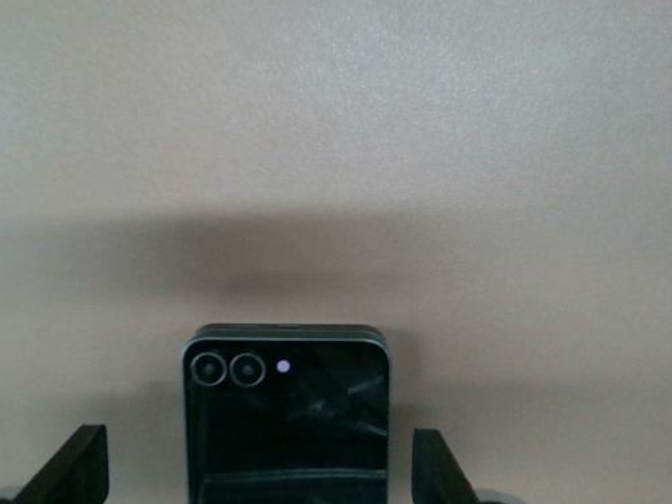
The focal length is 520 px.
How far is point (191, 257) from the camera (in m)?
0.184
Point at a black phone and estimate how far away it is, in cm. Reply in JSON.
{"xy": [287, 404], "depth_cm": 17.5}
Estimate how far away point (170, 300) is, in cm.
18.8
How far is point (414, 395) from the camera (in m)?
0.189
